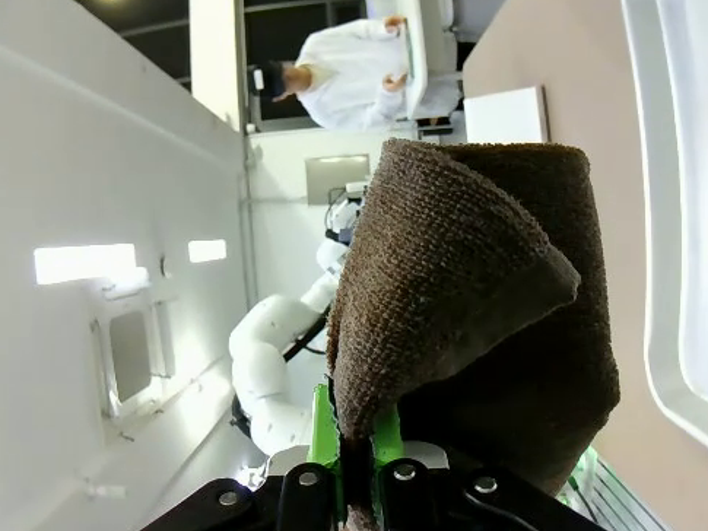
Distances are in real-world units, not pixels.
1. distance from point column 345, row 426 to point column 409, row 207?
That's roughly 56 millimeters.
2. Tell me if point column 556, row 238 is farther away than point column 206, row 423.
No.
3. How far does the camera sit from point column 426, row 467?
About 117 millimeters from the camera.
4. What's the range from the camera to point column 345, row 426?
About 129 millimeters from the camera.
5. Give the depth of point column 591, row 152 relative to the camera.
It's 513 millimeters away.
